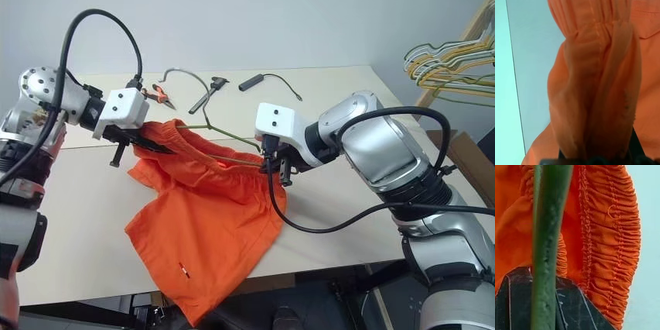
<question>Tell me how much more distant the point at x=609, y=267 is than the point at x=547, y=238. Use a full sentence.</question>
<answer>Along the depth axis, the point at x=609, y=267 lies beyond the point at x=547, y=238 by 4.2 cm.</answer>
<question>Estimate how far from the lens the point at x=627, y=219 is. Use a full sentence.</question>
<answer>Relative to the camera, the point at x=627, y=219 sits at a depth of 11.1 cm.</answer>
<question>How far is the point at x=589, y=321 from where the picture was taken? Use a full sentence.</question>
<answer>Measured from the camera, the point at x=589, y=321 is 6.7 cm away.</answer>
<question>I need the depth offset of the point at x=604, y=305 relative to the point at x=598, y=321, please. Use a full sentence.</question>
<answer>Relative to the point at x=598, y=321, the point at x=604, y=305 is further back by 4.2 cm.</answer>
